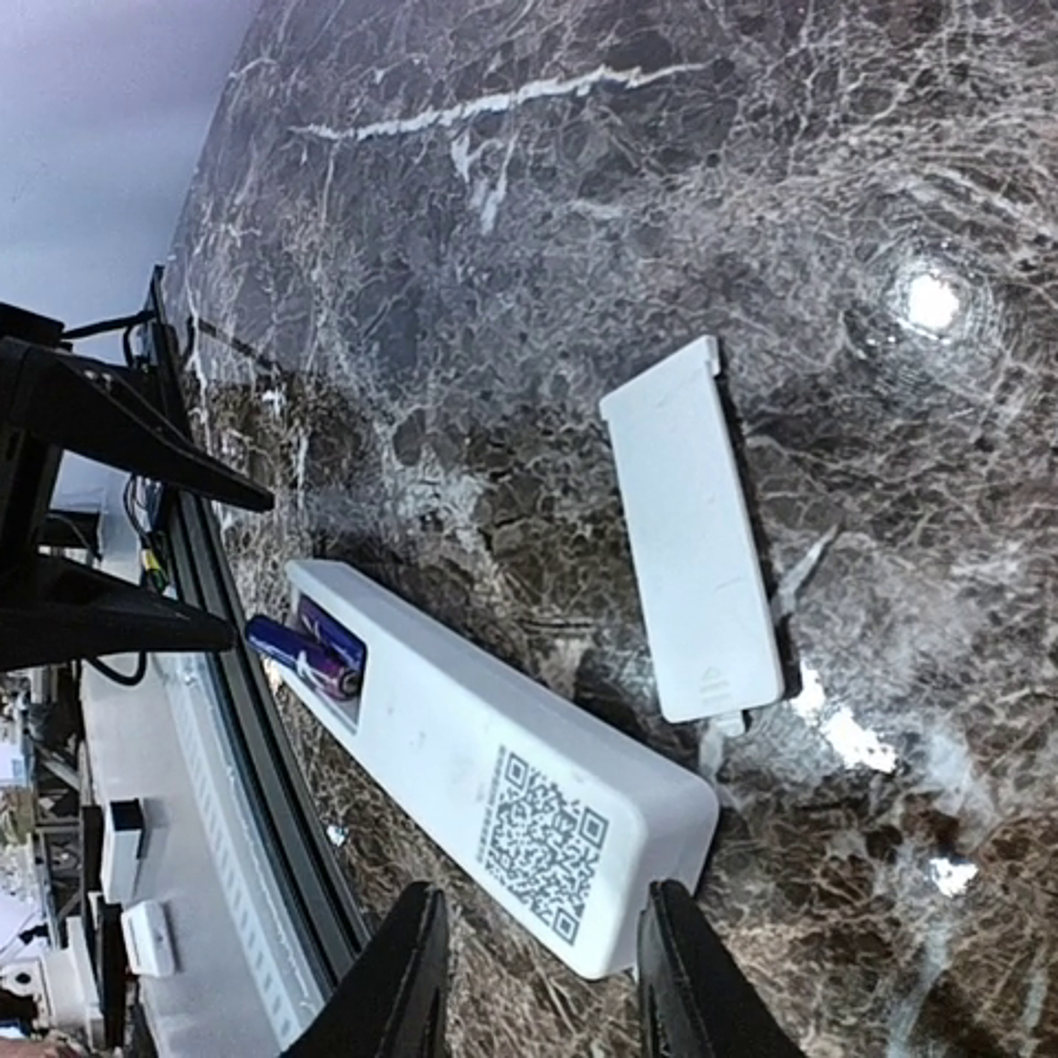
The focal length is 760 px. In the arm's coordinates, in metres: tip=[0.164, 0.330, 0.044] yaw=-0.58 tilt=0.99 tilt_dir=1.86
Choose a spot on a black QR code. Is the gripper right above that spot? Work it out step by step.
Black QR code: at (543, 838)
Going straight down, the gripper lands at: (623, 888)
Offset right in the picture ≈ -0.019 m
Offset up in the picture ≈ 0.005 m
Picture right, in the arm's axes = (cos(yaw), sin(yaw)) = (cos(-0.58), sin(-0.58)) = (0.836, -0.548)
Picture up, in the arm's axes = (-sin(yaw), cos(yaw)) = (0.548, 0.836)
Move = offset right · picture right + offset up · picture up = -0.019 · (0.836, -0.548) + 0.005 · (0.548, 0.836) = (-0.013, 0.015) m
Target = tip + move = (0.164, 0.330) + (-0.013, 0.015) = (0.151, 0.345) m
Distance to move = √((-0.013)² + 0.015²) = 0.01985 m
Lined up (within 0.02 m)? 0.01985 < 0.02, so yes
